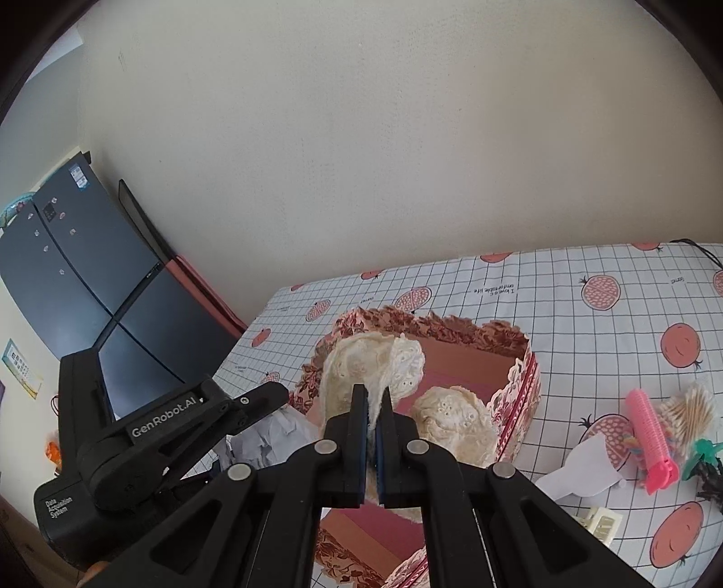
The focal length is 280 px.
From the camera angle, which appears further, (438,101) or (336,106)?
(336,106)

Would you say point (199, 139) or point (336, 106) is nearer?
point (336, 106)

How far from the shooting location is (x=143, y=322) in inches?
39.71

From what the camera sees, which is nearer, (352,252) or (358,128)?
(358,128)

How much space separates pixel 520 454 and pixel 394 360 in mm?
214

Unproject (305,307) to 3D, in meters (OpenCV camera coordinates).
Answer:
(-0.159, -0.021, 0.700)

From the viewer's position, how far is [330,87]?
38.8 cm

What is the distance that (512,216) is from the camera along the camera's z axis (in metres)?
0.442

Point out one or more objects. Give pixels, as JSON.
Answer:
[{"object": "pink hair roller", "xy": [651, 443]}, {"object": "white paper cut-out", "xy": [583, 475]}, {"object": "green clip", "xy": [703, 452]}, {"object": "small pale clip", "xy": [599, 525]}]

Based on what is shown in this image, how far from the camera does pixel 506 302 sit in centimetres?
37.2

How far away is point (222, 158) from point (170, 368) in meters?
0.993

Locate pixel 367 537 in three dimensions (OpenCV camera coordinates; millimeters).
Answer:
(0, 244, 232)

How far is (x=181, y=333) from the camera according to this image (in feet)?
3.731

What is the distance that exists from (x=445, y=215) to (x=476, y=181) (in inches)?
3.99

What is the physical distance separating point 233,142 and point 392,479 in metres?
0.804

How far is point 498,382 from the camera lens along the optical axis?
27.6cm

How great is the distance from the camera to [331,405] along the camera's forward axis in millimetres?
123

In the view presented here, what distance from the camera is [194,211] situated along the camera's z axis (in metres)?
0.875
